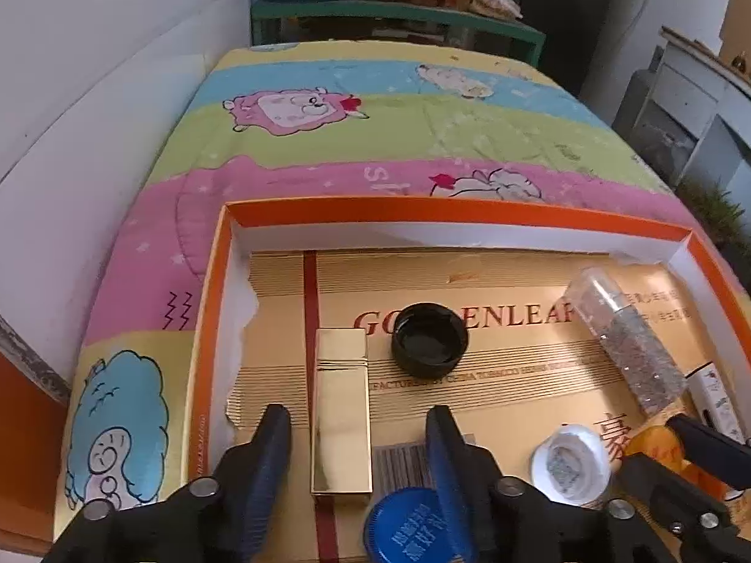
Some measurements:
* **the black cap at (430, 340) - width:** 0.029 m
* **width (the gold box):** 0.018 m
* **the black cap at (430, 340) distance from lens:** 0.147 m
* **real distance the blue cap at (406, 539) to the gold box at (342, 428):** 0.040 m
